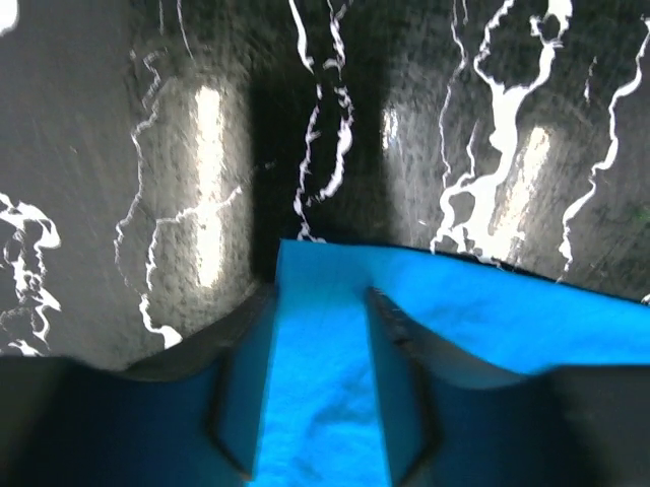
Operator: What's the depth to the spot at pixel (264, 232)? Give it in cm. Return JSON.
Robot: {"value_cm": 14.1}
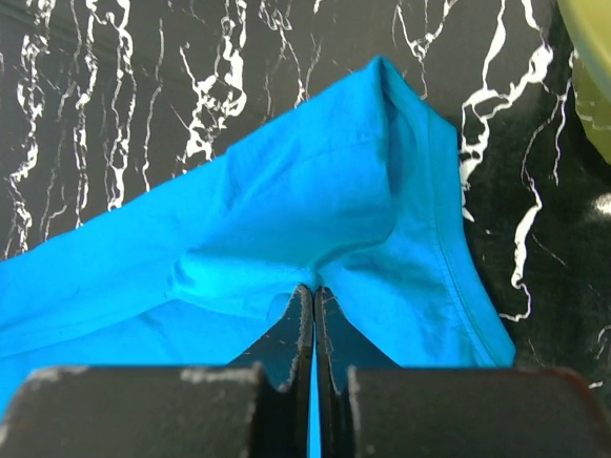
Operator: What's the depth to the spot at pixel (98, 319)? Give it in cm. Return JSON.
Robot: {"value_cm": 40.7}
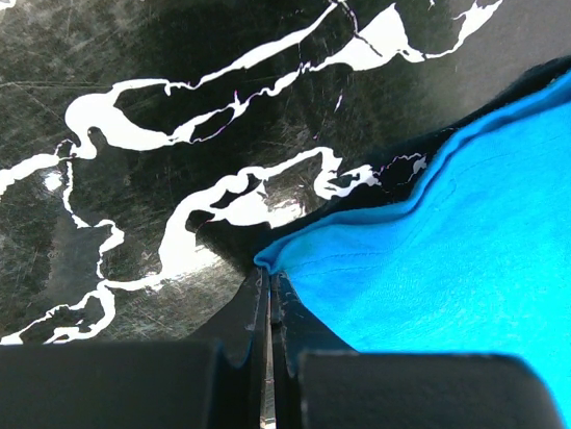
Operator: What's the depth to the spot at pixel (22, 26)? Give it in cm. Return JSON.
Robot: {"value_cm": 9.1}
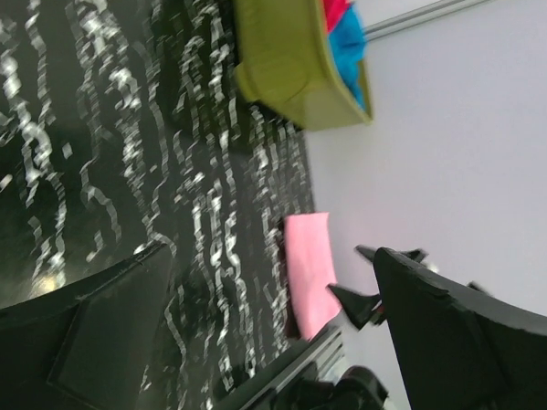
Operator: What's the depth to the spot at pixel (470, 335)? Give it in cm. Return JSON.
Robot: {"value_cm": 7.6}
